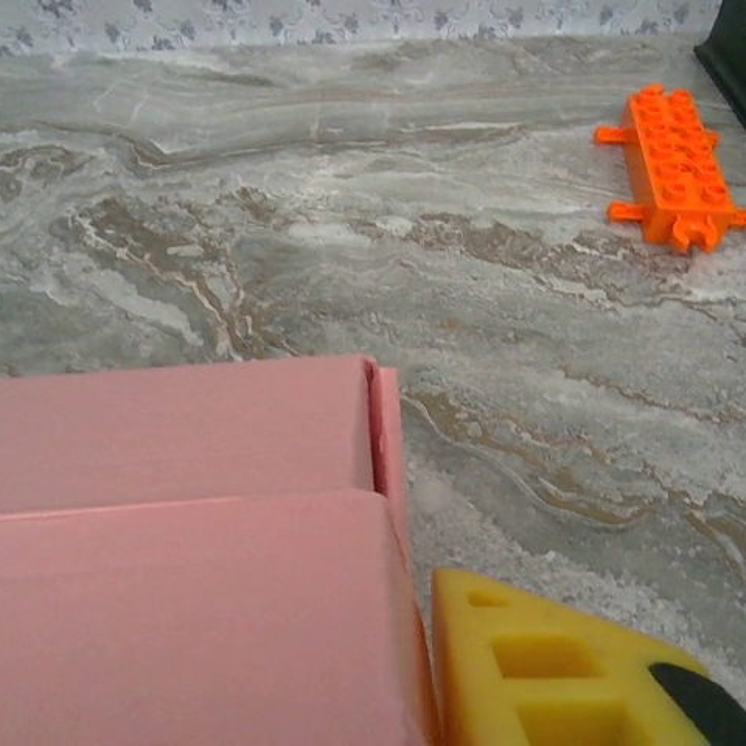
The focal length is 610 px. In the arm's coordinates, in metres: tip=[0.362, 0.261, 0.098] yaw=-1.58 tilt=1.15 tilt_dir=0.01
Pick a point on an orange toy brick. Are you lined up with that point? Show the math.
Orange toy brick: pixel (670, 165)
Spot straight below the gripper: (397, 603)
Error right in the image ≈ 0.121 m
Error up in the image ≈ 0.205 m
Image right, in the arm's axes = (cos(yaw), sin(yaw)) = (cos(-1.58), sin(-1.58)) = (-0.009, -1.000)
Image up, in the arm's axes = (-sin(yaw), cos(yaw)) = (1.000, -0.009)
Move = error right · image right + error up · image up = 0.121 · (-0.009, -1.000) + 0.205 · (1.000, -0.009) = (0.204, -0.123) m
New position = tip + move = (0.362, 0.261) + (0.204, -0.123) = (0.566, 0.138) m
Length of the move = √(0.204² + (-0.123)²) = 0.238 m
Lined up (within 0.02 m)? 0.238 ≥ 0.02, so no
